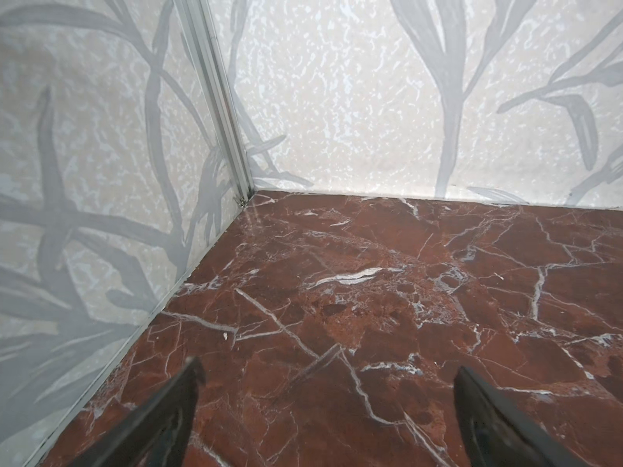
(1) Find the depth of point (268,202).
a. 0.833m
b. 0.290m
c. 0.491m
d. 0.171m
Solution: c. 0.491m
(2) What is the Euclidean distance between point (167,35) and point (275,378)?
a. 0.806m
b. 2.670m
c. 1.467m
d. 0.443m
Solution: d. 0.443m
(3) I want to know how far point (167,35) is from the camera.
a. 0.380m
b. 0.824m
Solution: a. 0.380m
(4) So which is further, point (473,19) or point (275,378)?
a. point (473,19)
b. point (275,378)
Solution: a. point (473,19)
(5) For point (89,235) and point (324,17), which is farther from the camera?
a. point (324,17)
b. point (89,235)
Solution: a. point (324,17)
